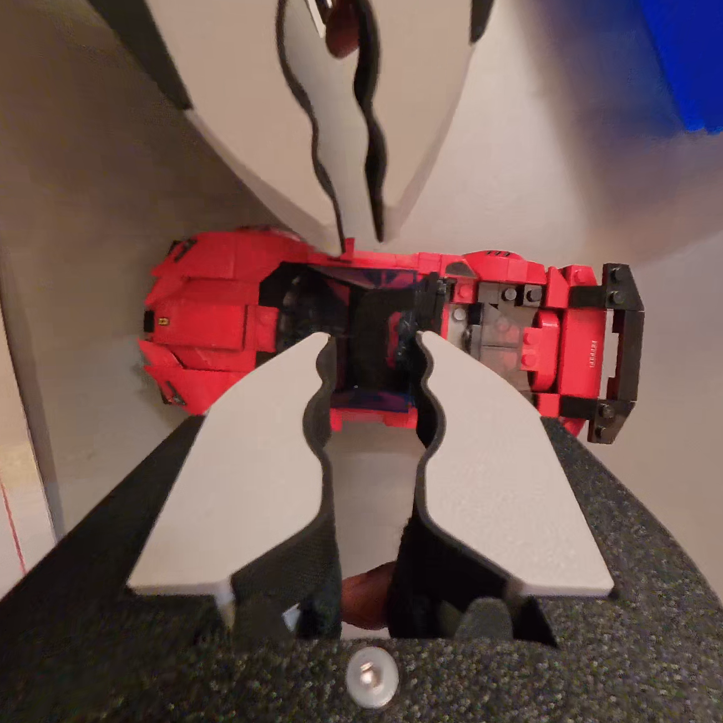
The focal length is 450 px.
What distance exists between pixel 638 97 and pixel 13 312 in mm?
276

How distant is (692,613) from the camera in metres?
0.058

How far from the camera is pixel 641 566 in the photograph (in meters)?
0.064

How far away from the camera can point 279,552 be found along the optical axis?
0.220ft

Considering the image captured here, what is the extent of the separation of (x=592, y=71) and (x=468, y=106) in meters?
0.058

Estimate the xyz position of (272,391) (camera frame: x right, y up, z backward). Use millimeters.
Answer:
(-20, -7, -102)

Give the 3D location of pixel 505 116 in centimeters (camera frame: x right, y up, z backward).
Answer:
(6.2, 10.4, -19.1)

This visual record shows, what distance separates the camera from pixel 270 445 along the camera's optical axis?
0.284 ft

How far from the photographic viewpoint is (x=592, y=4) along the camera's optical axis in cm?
19.2

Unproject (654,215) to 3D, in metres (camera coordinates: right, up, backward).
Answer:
(0.133, 0.065, -0.197)

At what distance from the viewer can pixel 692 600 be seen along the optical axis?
60 millimetres

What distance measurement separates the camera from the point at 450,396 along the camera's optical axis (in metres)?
0.099

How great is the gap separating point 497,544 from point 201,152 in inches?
7.11

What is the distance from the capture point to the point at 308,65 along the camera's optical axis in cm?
18.4

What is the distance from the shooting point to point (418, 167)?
0.119m

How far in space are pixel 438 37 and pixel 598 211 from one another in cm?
13.1

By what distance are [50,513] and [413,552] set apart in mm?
170
